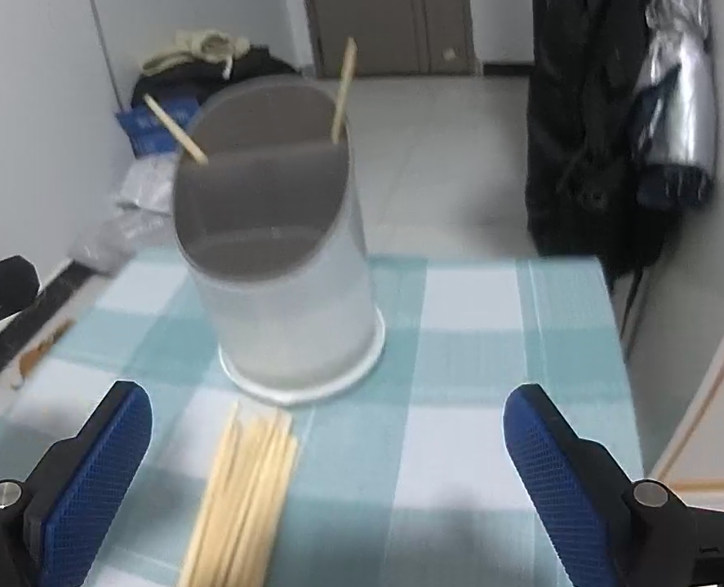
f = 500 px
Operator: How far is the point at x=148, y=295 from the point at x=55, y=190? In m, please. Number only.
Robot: 0.93
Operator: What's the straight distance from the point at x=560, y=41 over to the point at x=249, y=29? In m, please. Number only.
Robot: 1.94
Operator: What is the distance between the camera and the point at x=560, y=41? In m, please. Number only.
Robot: 0.41
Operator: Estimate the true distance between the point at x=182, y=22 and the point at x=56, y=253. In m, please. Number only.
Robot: 0.96
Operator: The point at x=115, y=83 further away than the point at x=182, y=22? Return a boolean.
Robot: false
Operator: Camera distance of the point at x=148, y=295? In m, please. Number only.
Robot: 0.43
